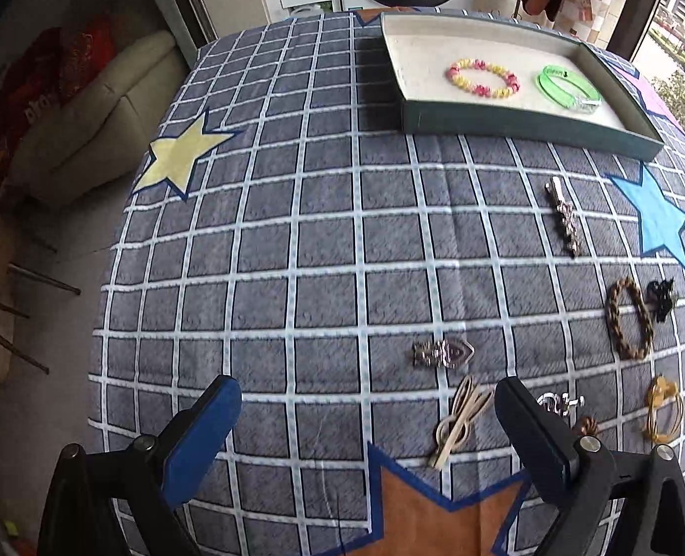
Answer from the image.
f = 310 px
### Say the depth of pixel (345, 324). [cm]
17.6 centimetres

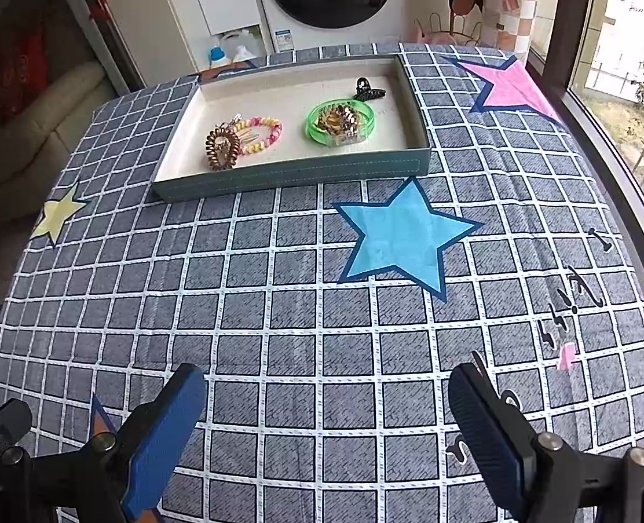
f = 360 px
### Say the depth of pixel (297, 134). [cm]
39.5 centimetres

